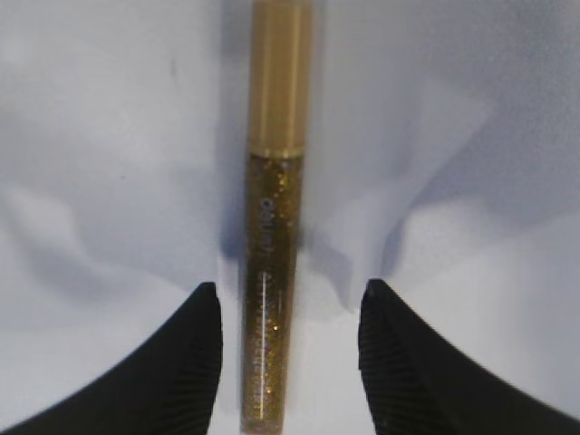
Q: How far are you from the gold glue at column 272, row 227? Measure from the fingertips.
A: 2.2 cm
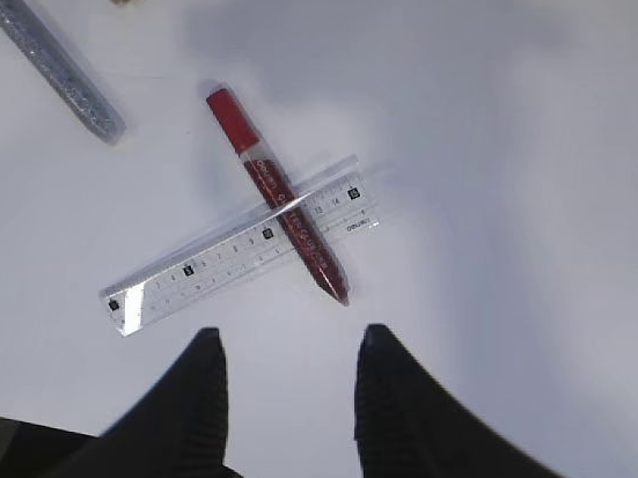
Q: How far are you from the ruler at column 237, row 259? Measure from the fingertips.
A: 18.7 cm
